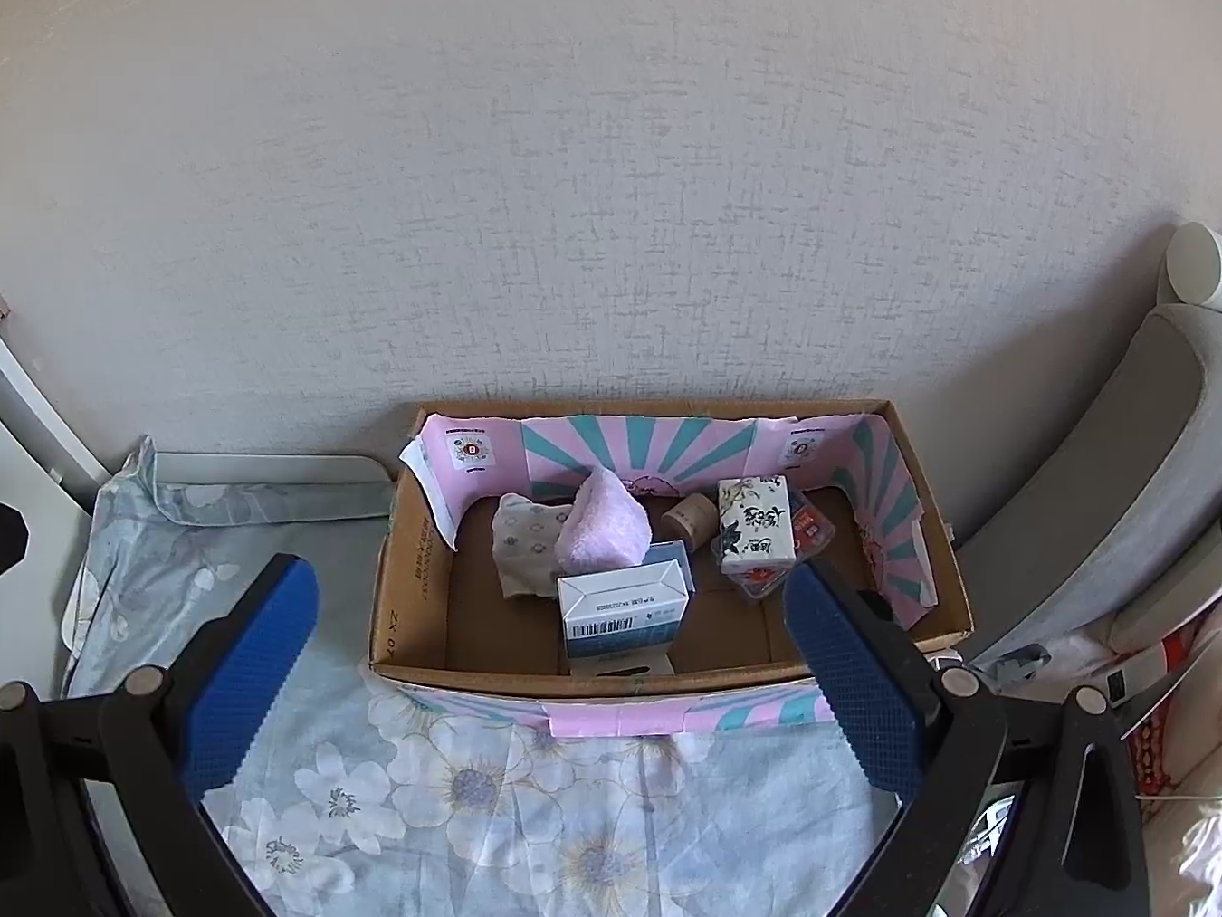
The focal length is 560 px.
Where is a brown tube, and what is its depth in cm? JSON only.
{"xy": [688, 516], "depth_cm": 32.8}
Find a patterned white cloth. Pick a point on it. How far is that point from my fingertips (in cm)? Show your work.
Where the fingertips would meet: at (554, 556), depth ≈ 12.9 cm
Patterned white cloth: at (525, 539), depth ≈ 31.3 cm
Ahead = object depth - fingertip depth = 31.3 - 12.9 = 18.4 cm
Right of the fingertips ≈ -1.5 cm
Down from the fingertips ≈ 4.2 cm
Straight-line distance = √(ahead² + right² + down²) = √(18.4² + (-1.5)² + 4.2²) = 18.9 cm
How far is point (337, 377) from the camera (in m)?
0.32
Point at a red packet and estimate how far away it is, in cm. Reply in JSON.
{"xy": [815, 530], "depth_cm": 31.6}
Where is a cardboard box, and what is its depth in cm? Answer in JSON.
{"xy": [403, 602], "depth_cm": 26.1}
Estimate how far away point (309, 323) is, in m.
0.28
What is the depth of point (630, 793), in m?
0.24
